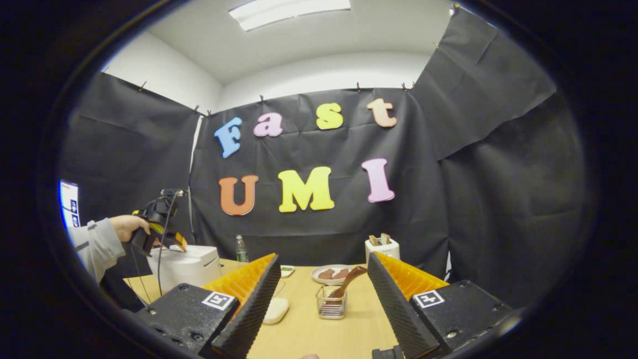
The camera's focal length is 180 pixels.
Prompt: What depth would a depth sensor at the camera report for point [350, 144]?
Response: about 1.24 m

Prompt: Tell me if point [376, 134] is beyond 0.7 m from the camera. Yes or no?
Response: yes

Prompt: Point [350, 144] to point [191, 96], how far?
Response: about 2.12 m

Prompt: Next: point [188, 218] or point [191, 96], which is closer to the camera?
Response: point [188, 218]

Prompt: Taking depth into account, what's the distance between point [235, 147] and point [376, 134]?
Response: about 1.14 m

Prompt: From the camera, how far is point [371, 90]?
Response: about 1.31 m

